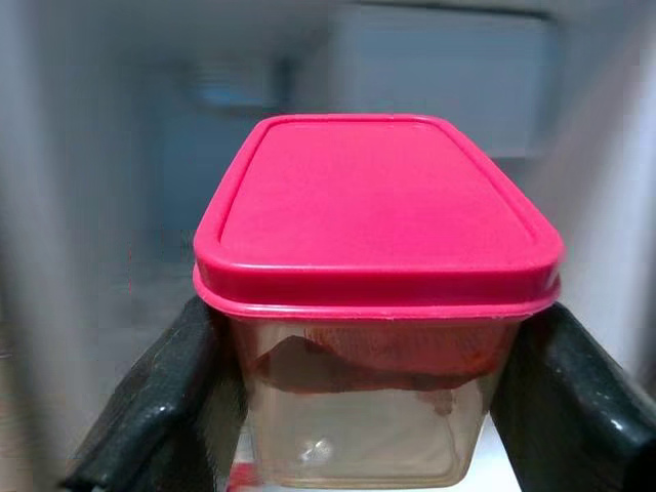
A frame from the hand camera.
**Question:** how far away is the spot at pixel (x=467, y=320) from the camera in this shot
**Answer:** 63 mm.

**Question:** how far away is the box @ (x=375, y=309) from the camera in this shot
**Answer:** 63 mm.

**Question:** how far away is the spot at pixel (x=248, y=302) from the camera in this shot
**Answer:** 64 mm.

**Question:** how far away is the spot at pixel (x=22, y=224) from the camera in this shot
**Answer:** 166 mm.

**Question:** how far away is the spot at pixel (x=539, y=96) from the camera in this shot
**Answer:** 337 mm.

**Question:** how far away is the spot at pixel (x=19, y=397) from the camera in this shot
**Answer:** 178 mm.

